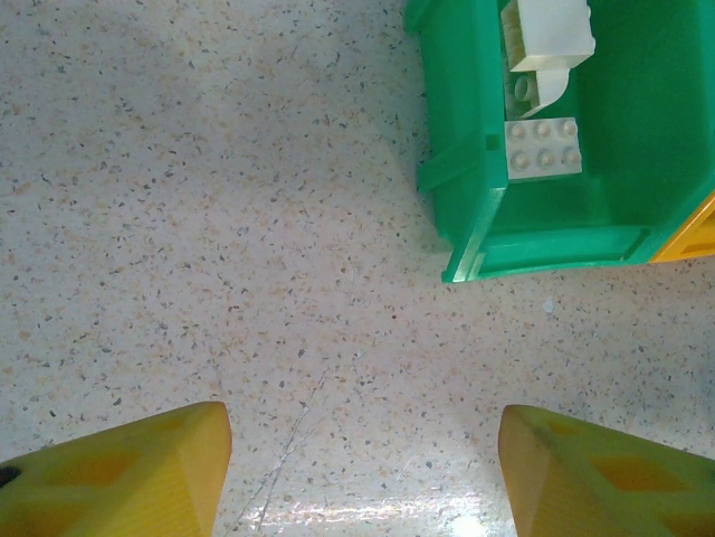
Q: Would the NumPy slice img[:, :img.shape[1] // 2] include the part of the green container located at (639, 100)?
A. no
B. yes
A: A
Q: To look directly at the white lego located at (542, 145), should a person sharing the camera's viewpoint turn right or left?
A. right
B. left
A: A
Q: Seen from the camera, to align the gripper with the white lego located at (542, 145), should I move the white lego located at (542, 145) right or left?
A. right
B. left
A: B
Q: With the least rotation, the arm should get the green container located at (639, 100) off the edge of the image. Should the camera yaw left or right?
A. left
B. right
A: A
